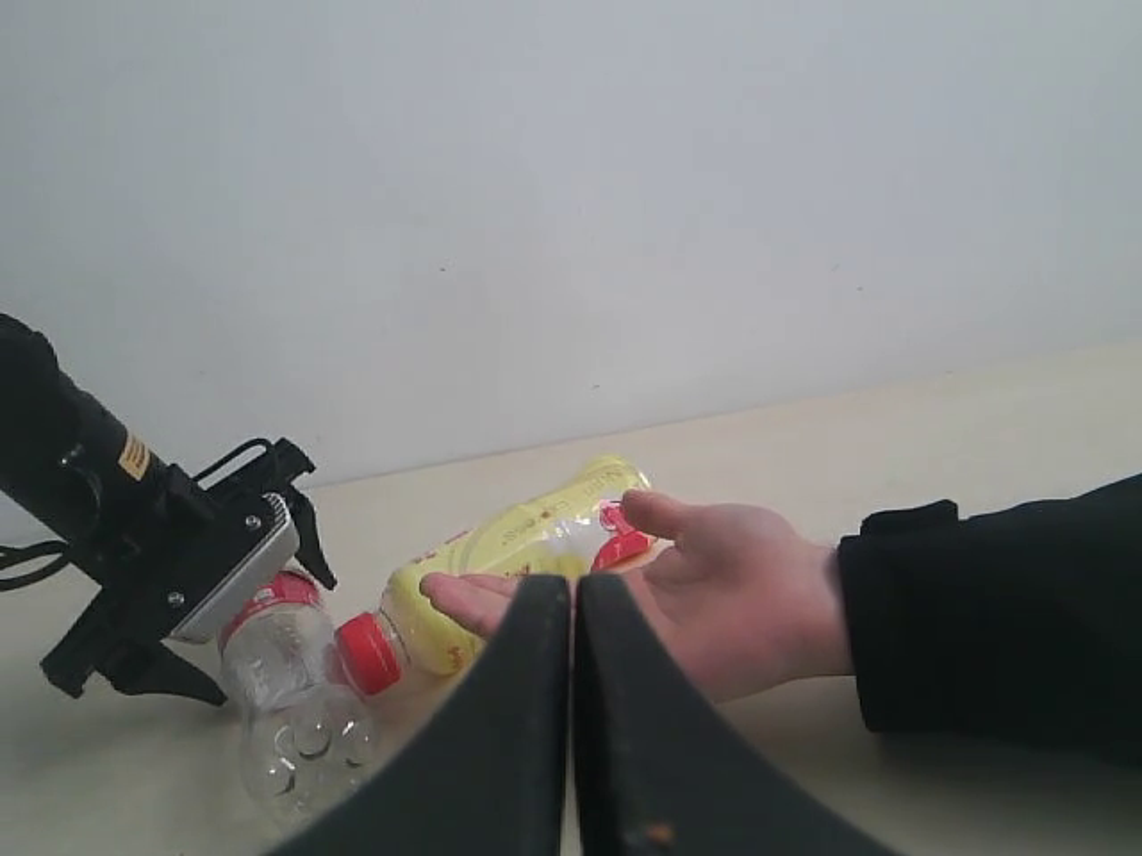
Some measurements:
Question: Suppose a robot labels objects in order along a horizontal pass, and the red cap at (370, 660) gets an earlier label than the yellow bottle at (568, 534). Did it start at the right or left?
Answer: left

Question: If someone pokes the left side of the red cap at (370, 660) from the camera's perspective, does it slide closer or farther with respect to the yellow bottle at (568, 534)?
Answer: closer

